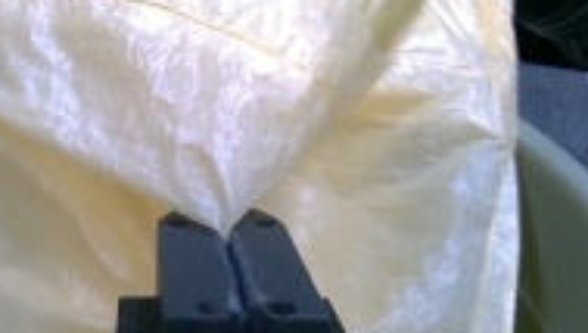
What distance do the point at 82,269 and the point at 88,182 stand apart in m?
0.016

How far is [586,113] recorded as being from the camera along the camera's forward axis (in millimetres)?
1802

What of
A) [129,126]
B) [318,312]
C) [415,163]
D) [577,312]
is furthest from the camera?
[577,312]

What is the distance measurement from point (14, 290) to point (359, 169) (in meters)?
0.069

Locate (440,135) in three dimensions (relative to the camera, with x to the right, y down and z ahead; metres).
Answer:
(0.026, -0.005, 0.134)

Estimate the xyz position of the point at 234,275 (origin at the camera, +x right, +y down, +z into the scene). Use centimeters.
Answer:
(-0.8, 1.5, 9.1)

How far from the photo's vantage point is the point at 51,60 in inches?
4.57

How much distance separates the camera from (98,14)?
0.389 ft

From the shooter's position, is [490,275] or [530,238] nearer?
[490,275]

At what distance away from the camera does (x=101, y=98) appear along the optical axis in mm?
113

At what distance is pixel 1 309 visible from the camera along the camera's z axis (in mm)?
118

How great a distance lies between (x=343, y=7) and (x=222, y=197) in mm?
48

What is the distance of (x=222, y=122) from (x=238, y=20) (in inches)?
0.87

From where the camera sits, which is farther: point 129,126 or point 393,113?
point 393,113

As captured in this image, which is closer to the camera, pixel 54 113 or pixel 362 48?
pixel 54 113

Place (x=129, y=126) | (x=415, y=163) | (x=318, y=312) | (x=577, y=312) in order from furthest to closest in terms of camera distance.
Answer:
(x=577, y=312), (x=415, y=163), (x=129, y=126), (x=318, y=312)

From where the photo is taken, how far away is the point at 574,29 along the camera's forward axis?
33.9cm

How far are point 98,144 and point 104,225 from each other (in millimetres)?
15

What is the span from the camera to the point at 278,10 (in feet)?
0.413

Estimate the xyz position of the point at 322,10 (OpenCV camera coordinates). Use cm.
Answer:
(0.4, -2.8, 13.0)

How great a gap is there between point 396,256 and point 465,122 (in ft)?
0.098

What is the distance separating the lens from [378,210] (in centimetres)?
12.8

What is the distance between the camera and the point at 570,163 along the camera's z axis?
6.78 inches
